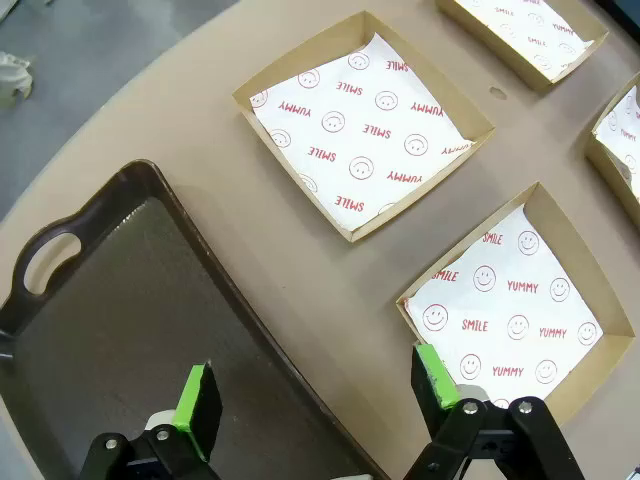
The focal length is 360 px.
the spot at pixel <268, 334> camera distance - 22cm
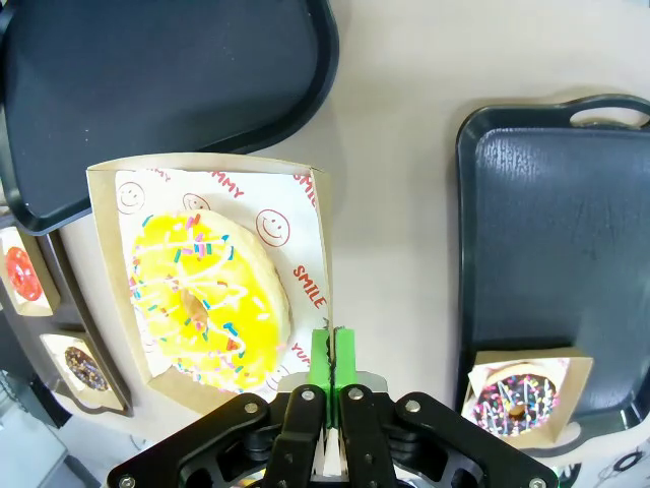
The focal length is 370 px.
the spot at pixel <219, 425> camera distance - 9cm
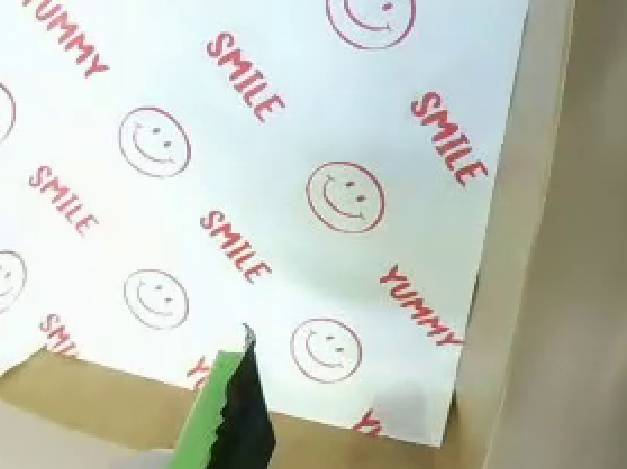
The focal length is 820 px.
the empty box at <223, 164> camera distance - 17cm
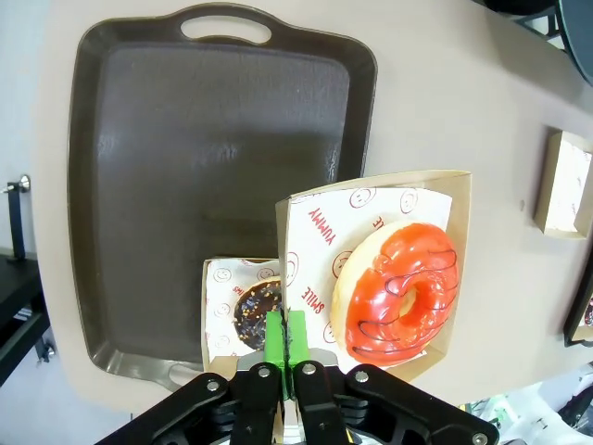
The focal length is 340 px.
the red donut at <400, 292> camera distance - 16cm
